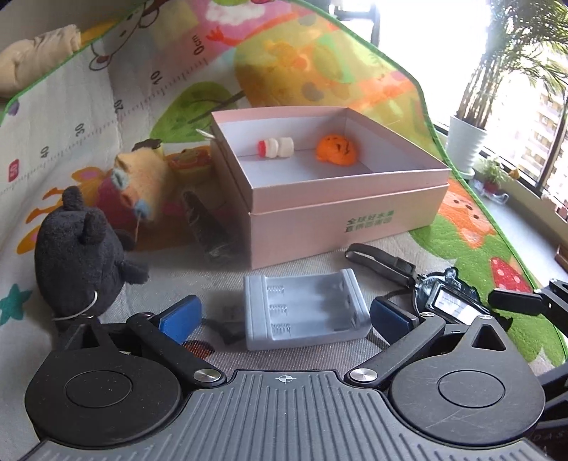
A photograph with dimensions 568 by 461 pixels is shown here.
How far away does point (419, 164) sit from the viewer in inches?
9.85

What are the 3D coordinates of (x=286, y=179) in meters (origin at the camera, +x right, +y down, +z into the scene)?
(0.003, -0.063, 0.299)

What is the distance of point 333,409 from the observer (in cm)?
4.9

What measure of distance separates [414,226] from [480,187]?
184.7cm

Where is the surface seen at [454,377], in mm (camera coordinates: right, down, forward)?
(44, 37, 51)

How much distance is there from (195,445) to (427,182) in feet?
0.789

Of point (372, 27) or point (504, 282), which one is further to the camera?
point (372, 27)

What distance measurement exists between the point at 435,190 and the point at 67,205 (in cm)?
30.1

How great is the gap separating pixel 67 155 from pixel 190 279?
0.446 metres

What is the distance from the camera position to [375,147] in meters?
0.314

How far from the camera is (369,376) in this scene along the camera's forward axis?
0.200 feet

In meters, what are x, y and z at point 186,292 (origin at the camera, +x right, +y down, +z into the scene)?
(-0.069, 0.041, 0.177)

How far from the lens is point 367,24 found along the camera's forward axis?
206.4 cm

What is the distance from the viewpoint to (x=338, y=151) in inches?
13.02

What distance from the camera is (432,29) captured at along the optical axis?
5.286 feet

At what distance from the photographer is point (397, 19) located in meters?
1.834

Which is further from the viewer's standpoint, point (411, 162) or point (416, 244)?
point (411, 162)

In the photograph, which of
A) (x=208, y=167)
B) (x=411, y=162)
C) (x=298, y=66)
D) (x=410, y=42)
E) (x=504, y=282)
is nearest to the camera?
(x=504, y=282)

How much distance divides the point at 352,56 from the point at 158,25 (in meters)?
0.401

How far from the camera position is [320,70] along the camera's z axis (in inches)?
15.65

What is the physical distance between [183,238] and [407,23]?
2.923 metres

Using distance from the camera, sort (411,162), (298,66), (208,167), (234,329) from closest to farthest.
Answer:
(234,329) < (411,162) < (208,167) < (298,66)

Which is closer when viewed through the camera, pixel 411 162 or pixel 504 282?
pixel 504 282
